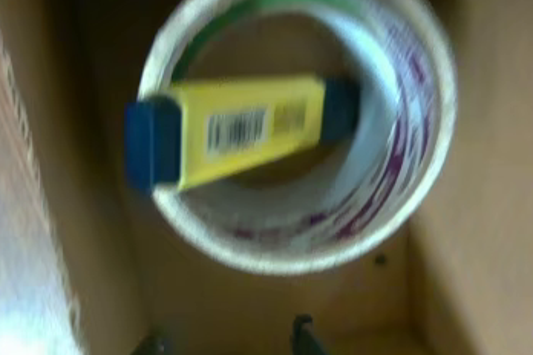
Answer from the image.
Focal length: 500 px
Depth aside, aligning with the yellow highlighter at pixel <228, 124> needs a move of 0.001 m to the left and 0.024 m up.
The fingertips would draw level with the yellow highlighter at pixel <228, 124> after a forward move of 0.061 m.
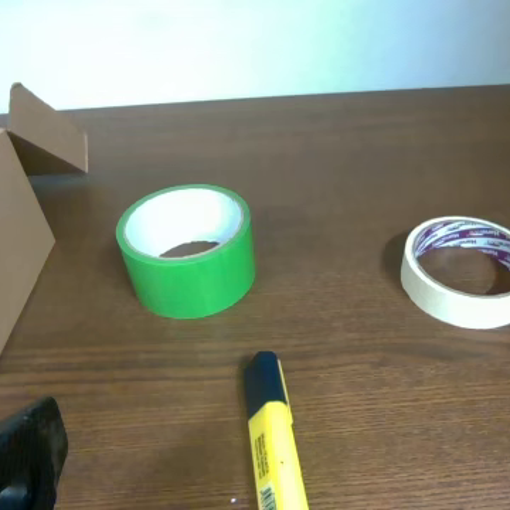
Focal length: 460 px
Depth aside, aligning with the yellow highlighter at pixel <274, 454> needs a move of 0.008 m to the left and 0.108 m down.
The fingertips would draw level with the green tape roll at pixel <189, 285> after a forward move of 0.183 m.
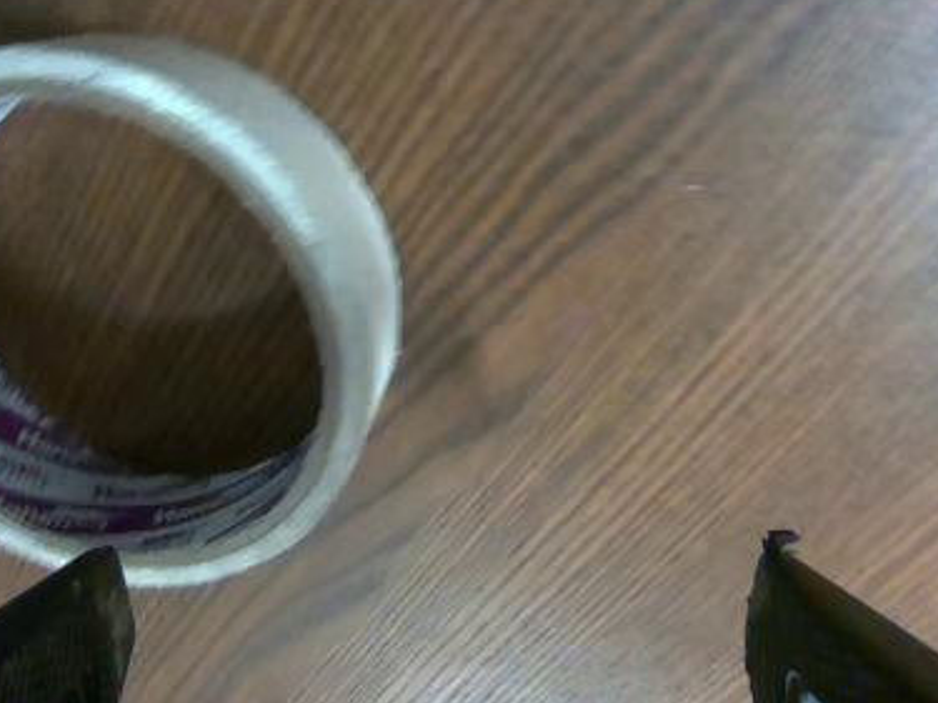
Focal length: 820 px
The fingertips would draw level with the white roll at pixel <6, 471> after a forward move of 0.046 m.
